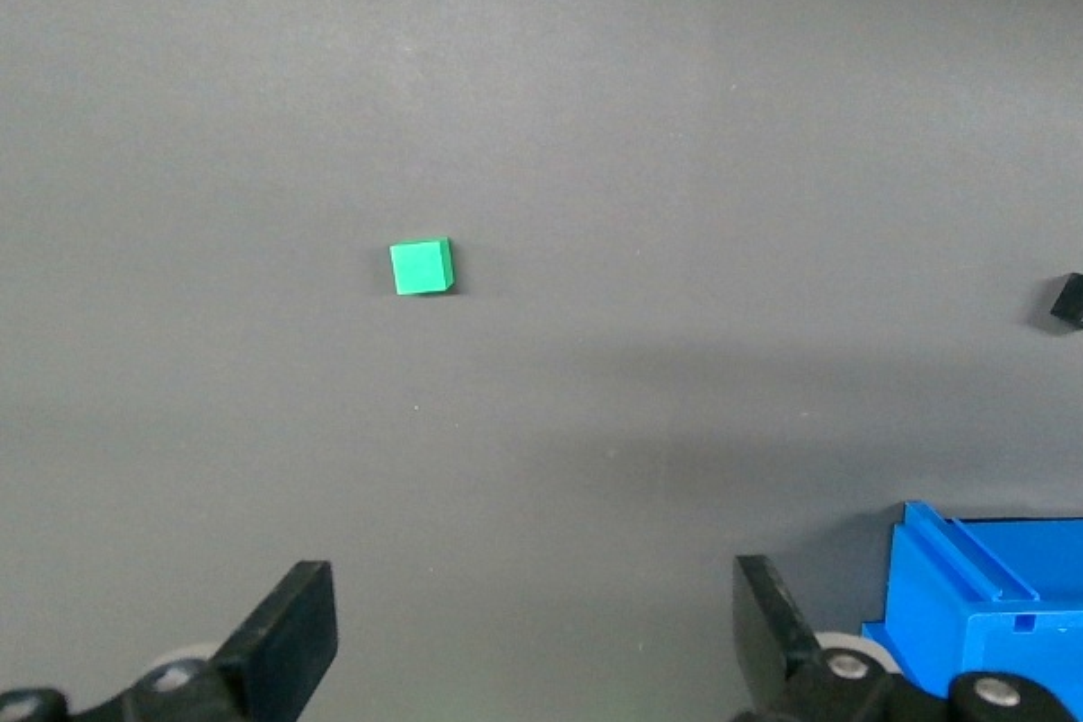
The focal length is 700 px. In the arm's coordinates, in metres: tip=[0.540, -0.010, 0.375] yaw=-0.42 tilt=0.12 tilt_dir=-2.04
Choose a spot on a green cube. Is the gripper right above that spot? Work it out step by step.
Green cube: pixel (421, 263)
Where the gripper would land: (570, 319)
Error right in the picture: about -0.105 m
Error up in the picture: about 0.048 m
Picture right, in the arm's axes = (cos(yaw), sin(yaw)) = (cos(-0.42), sin(-0.42)) = (0.913, -0.408)
Picture up, in the arm's axes = (-sin(yaw), cos(yaw)) = (0.408, 0.913)
Move = error right * picture right + error up * picture up = -0.105 * (0.913, -0.408) + 0.048 * (0.408, 0.913) = (-0.076, 0.087) m
Target = tip + move = (0.540, -0.010) + (-0.076, 0.087) = (0.464, 0.077) m
Length of the move = sqrt((-0.076)^2 + 0.087^2) = 0.116 m
Lined up (within 0.02 m)? 0.116 >= 0.02, so no
